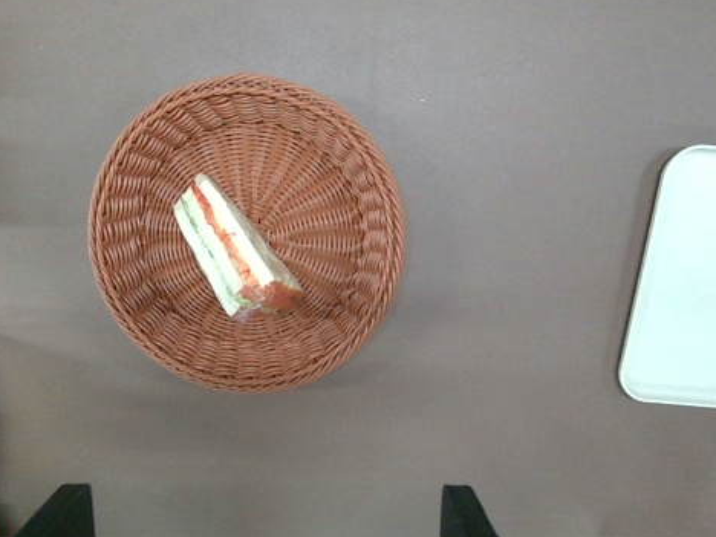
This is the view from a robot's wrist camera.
how wide the round reddish-brown wicker basket at <328, 190> is? (Unit: cm) Digits only.
Answer: 29.3
Guess how far the sandwich at <233, 250> is from the lens. (Unit: cm) Digits only.
Answer: 50.3
I want to know how far the round reddish-brown wicker basket at <328, 190> is from the camera. (Unit: cm) Digits only.
Answer: 57.7
Give me the direct distance from the sandwich at <233, 250> to the round reddish-brown wicker basket at <328, 190>. (Unit: cm) Digits only.
Answer: 12.8
